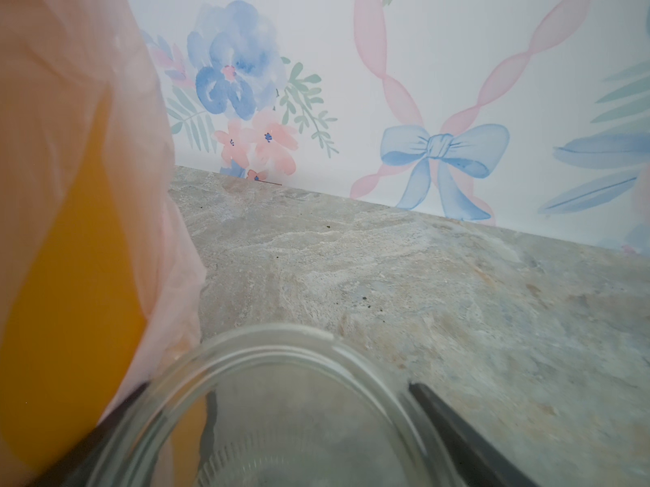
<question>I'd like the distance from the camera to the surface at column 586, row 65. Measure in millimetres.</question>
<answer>318 millimetres</answer>
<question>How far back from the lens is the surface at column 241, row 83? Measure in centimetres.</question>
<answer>39.1 centimetres</answer>
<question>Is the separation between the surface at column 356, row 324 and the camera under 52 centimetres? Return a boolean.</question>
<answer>true</answer>
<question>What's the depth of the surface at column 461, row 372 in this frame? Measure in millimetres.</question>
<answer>219 millimetres</answer>
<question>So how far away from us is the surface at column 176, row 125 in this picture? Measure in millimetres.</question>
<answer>448 millimetres</answer>
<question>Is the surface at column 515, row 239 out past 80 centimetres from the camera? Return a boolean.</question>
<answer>false</answer>
